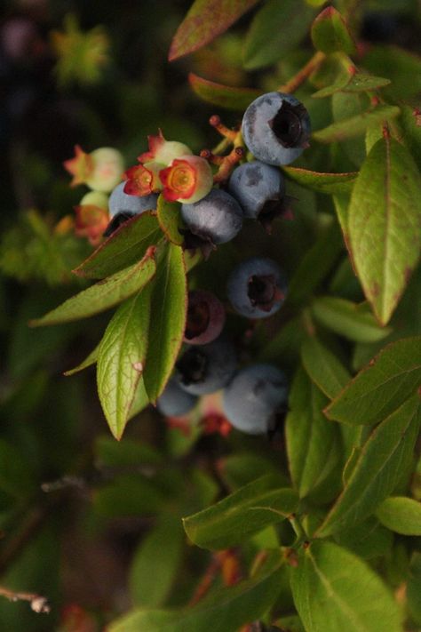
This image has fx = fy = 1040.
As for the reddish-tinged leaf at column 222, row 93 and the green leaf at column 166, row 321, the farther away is the reddish-tinged leaf.
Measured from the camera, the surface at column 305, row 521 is 0.144 meters away.
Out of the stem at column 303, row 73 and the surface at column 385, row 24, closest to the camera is the stem at column 303, row 73.
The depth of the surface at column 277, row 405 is 0.157 meters.
